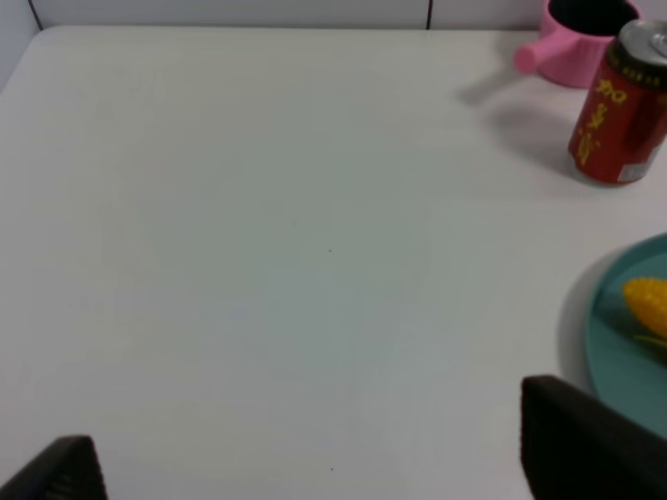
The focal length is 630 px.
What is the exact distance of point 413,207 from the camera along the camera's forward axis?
1.715 feet

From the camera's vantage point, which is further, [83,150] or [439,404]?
[83,150]

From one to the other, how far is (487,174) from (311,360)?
0.784ft

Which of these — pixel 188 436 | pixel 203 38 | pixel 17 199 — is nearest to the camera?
pixel 188 436

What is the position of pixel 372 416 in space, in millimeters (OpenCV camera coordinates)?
(21, 103, 400)

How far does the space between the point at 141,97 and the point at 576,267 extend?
0.430 metres

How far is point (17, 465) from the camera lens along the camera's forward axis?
379 millimetres

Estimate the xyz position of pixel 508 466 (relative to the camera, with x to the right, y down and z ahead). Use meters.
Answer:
(0.101, 0.126, 0.380)

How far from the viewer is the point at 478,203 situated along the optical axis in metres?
0.526

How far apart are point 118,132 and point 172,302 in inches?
8.30

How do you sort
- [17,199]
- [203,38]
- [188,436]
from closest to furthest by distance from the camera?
[188,436] < [17,199] < [203,38]

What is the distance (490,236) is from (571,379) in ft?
0.431

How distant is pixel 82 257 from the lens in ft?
1.591

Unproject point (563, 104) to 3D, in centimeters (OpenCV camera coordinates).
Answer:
(21.6, -14.4, 61.6)

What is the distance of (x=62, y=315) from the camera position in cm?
45.0

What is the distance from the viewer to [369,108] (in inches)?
24.11

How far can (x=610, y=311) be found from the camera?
17.61 inches

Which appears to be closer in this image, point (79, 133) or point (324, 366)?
point (324, 366)

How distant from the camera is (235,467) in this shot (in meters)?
0.378

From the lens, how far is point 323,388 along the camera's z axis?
0.413 m

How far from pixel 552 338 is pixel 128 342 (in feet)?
0.959

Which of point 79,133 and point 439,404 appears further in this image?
point 79,133

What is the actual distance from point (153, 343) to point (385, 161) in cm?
25.3
